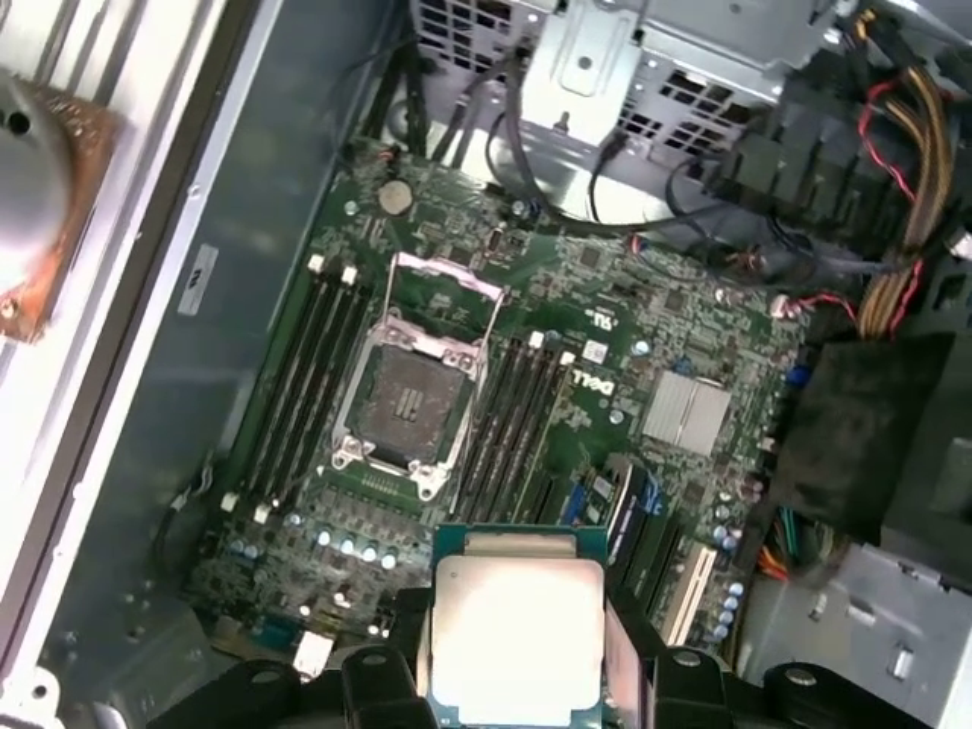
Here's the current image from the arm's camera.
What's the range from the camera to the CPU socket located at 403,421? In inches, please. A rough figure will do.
The CPU socket located at 403,421 sits about 14 in away.

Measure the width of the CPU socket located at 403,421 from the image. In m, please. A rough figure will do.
It measures about 0.07 m.

